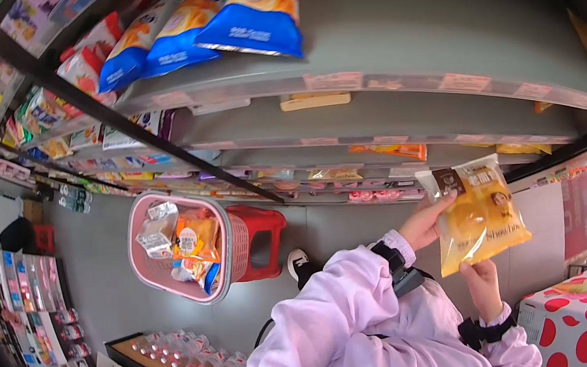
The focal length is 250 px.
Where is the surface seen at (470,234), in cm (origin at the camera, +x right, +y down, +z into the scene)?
(27.4, 8.9, 30.9)

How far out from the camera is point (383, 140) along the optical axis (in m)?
0.374

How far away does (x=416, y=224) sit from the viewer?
0.367m

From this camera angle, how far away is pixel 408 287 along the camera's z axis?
1.097 ft

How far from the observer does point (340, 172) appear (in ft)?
2.298

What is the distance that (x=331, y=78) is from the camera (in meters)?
0.217

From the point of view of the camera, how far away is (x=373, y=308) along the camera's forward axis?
11.00 inches

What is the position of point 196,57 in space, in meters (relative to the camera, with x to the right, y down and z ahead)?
(-0.108, -0.129, 0.222)

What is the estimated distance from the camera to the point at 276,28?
0.205 meters

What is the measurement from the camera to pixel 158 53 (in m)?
0.223

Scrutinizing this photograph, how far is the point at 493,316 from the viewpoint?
0.831 ft

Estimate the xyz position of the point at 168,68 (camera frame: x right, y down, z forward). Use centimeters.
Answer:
(-14.7, -12.5, 23.1)
